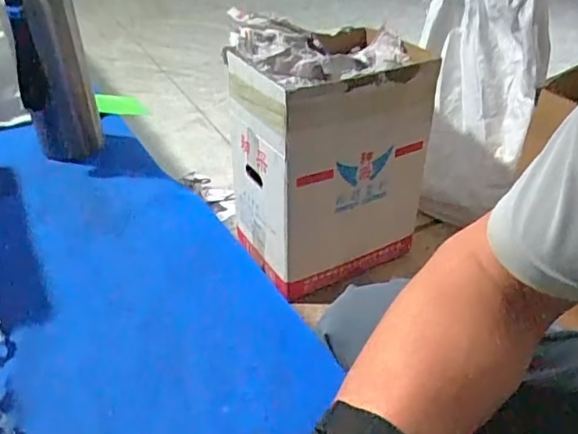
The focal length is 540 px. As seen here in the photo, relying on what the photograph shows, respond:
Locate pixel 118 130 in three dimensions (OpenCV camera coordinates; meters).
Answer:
(-0.221, -0.112, 0.697)

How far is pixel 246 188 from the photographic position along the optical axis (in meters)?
1.352

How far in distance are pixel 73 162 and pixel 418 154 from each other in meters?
0.888

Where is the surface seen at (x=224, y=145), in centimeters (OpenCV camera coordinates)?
(-27.6, -30.6, 230.2)

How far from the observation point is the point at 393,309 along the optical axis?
0.339 m

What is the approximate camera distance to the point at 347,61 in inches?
50.81

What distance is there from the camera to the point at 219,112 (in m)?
2.663

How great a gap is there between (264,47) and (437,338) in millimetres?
1057

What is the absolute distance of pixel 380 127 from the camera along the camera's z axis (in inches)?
45.61

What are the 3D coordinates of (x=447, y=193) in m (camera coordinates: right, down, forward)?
(0.434, -0.063, 1.474)

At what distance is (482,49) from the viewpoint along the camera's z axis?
4.666ft

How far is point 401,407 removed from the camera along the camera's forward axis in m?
0.280

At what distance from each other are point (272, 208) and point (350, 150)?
241 mm

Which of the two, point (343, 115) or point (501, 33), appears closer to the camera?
point (343, 115)

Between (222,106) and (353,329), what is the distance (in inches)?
95.11

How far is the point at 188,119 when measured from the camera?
2.573 meters

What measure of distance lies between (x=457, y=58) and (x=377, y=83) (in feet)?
1.537

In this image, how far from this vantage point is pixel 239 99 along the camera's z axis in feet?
3.885

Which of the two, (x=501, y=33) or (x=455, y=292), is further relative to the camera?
(x=501, y=33)

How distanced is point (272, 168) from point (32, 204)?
682mm

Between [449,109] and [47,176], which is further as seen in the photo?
[449,109]

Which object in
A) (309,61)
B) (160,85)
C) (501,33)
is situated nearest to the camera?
(309,61)

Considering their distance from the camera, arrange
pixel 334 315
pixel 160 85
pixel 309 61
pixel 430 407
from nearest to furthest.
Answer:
pixel 430 407
pixel 334 315
pixel 309 61
pixel 160 85
